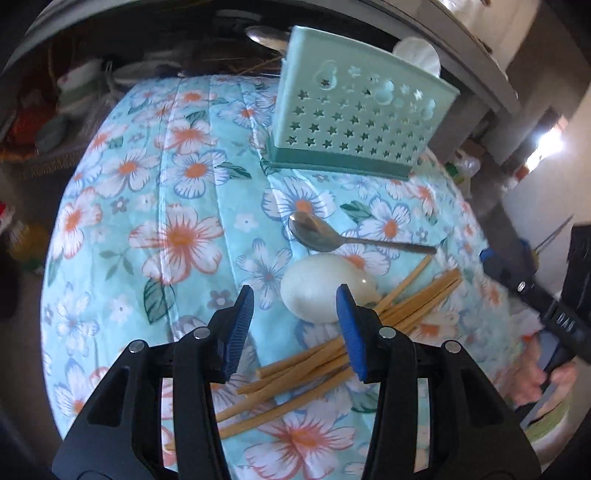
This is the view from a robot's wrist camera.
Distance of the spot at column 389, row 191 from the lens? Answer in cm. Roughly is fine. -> 22 cm
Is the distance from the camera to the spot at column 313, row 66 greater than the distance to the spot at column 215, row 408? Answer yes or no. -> yes
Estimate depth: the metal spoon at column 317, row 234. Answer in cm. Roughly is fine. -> 18 cm
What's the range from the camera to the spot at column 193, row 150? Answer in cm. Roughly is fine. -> 21 cm
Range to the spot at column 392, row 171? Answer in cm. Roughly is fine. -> 26 cm
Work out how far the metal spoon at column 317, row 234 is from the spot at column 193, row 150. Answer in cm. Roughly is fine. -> 15 cm
